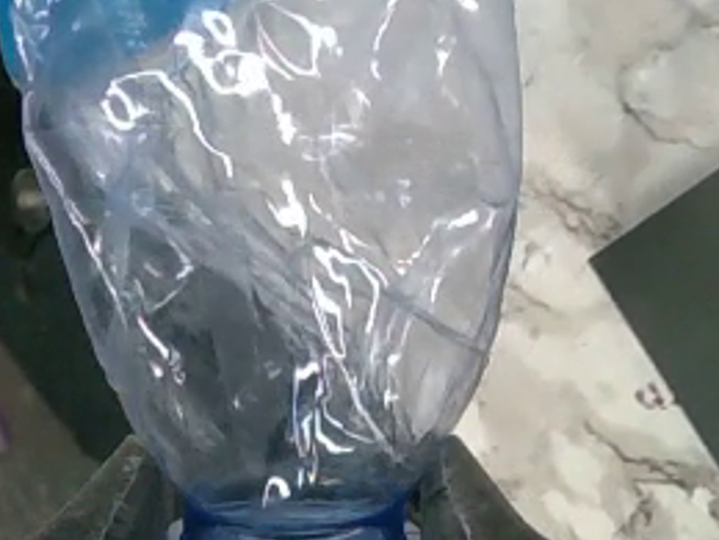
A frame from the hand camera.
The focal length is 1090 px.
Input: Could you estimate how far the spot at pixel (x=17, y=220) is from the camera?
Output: 0.516 meters
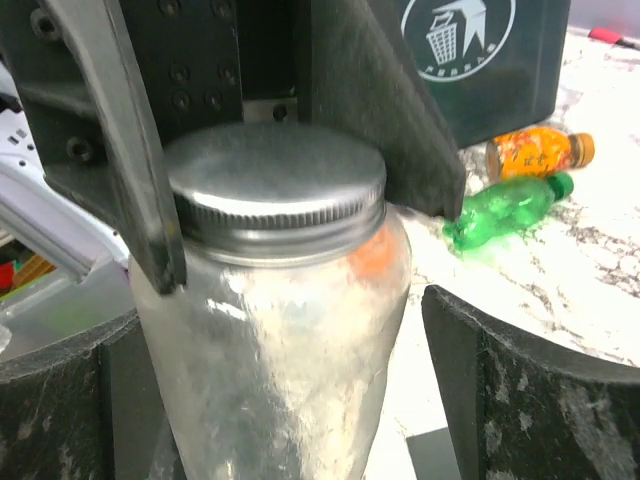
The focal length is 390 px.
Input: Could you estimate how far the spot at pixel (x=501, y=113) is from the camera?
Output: 0.547 meters
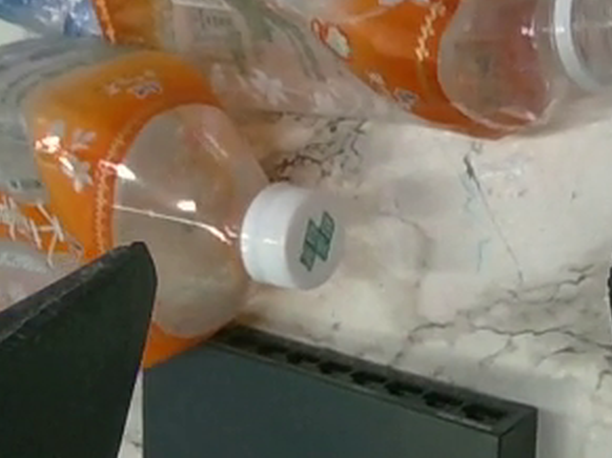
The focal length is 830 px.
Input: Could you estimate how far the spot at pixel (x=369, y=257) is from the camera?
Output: 0.289 meters
